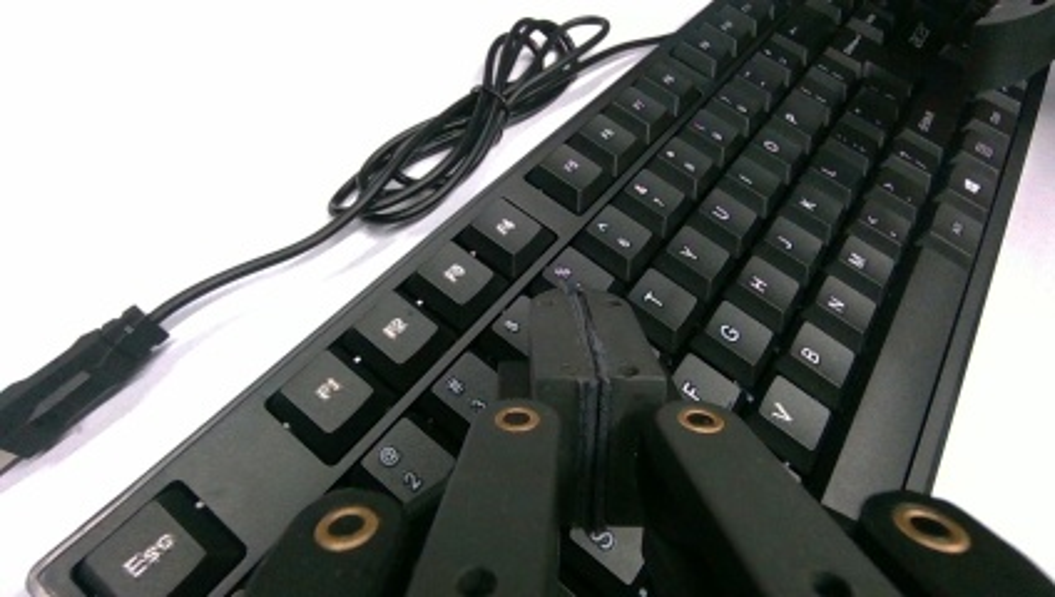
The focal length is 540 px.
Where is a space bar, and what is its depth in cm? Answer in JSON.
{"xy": [869, 471], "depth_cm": 11.8}
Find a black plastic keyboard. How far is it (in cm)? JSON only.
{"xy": [770, 192], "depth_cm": 15.8}
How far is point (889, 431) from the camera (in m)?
0.12
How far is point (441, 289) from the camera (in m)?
0.12
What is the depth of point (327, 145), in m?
0.17
